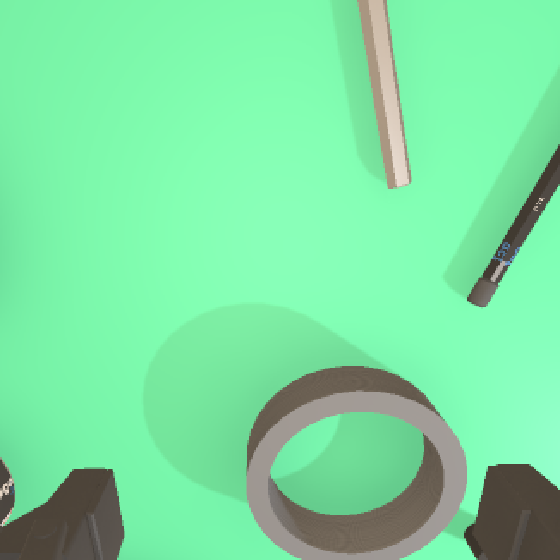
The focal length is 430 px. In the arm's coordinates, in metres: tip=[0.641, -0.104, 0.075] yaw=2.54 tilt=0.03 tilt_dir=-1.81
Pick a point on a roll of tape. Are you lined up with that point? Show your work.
Roll of tape: at (378, 524)
Spot straight below the gripper: (279, 362)
Gap right in the picture: about 0.048 m
Gap up in the picture: about -0.084 m
Picture right, in the arm's axes = (cos(yaw), sin(yaw)) = (cos(2.54), sin(2.54)) = (-0.824, 0.566)
Picture up, in the arm's axes = (-sin(yaw), cos(yaw)) = (-0.566, -0.824)
Move = gap right * picture right + gap up * picture up = 0.048 * (-0.824, 0.566) + (-0.084) * (-0.566, -0.824) = (0.008, 0.096) m
New position = tip + move = (0.641, -0.104) + (0.008, 0.096) = (0.649, -0.008) m
Length of the move = sqrt(0.008^2 + 0.096^2) = 0.096 m
Lined up (within 0.02 m)? 0.096 >= 0.02, so no
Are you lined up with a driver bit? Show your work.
Driver bit: at (382, 73)
Spot straight below the gripper: (279, 362)
Gap right in the picture: about 0.035 m
Gap up in the picture: about 0.110 m
Picture right, in the arm's axes = (cos(yaw), sin(yaw)) = (cos(2.54), sin(2.54)) = (-0.824, 0.566)
Picture up, in the arm's axes = (-sin(yaw), cos(yaw)) = (-0.566, -0.824)
Move = gap right * picture right + gap up * picture up = 0.035 * (-0.824, 0.566) + 0.110 * (-0.566, -0.824) = (-0.091, -0.071) m
New position = tip + move = (0.641, -0.104) + (-0.091, -0.071) = (0.550, -0.175) m
Length of the move = sqrt((-0.091)^2 + (-0.071)^2) = 0.115 m
Lined up (within 0.02 m)? 0.115 >= 0.02, so no
